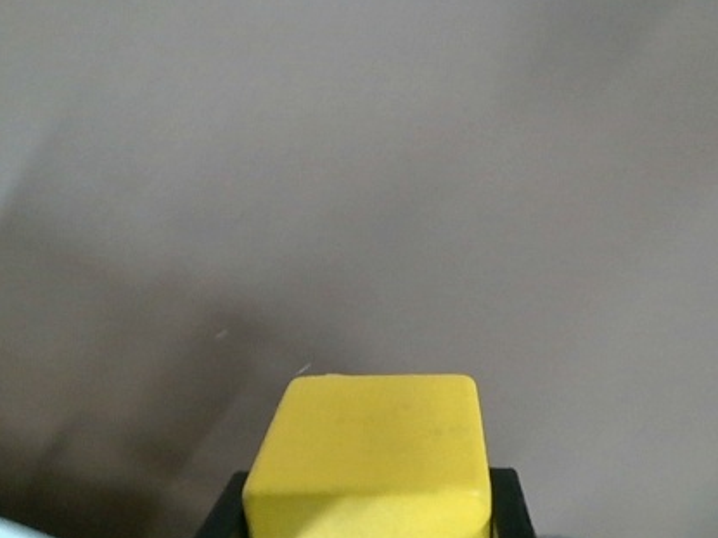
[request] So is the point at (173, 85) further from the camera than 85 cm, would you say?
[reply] No.
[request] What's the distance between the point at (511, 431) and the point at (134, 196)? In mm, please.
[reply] 283 mm.
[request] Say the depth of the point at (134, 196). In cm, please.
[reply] 37.9 cm.
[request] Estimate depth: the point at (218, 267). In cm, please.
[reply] 39.7 cm.
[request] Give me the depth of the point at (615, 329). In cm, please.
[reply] 42.7 cm.
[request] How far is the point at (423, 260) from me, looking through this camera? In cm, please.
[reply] 40.2 cm.
